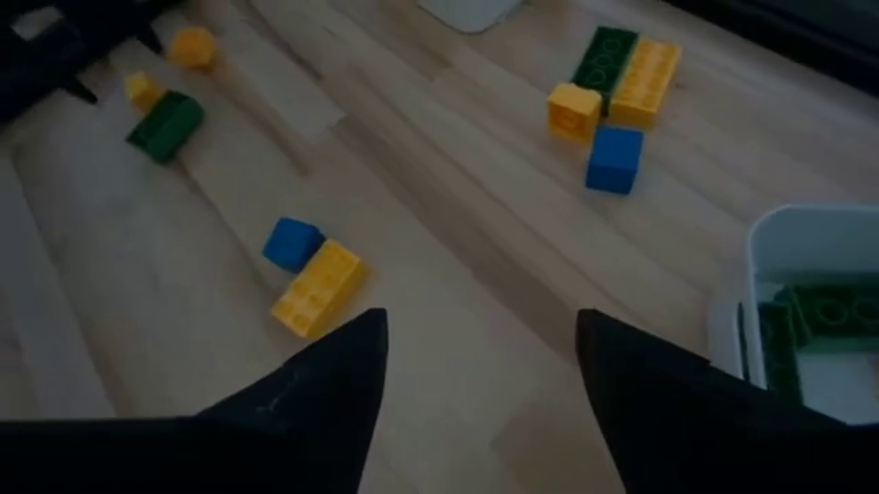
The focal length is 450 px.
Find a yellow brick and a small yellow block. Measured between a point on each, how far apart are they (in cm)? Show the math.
Yellow brick: at (574, 102), depth ≈ 30.2 cm
Small yellow block: at (327, 281), depth ≈ 29.5 cm
Difference in the image plane ≈ 20.6 cm
Depth difference = 30.2 - 29.5 = 0.7 cm
Straight-line distance = √(difference in the image plane² + depth difference²) = √(20.6² + 0.7²) = 20.6 cm
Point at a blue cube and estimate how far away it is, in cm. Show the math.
Pixel: (611, 172)
Edge pixels: (608, 191), (619, 129)
Span in the image = √((619 - 608)² + (191 - 129)²) = 63 px
True span ≈ 4.0 cm
Depth = focal length · true span / span in the image = 450 · 4.0 / 63 = 28.6 cm
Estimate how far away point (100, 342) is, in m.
0.337
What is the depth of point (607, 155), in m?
0.282
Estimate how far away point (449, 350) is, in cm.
28.1
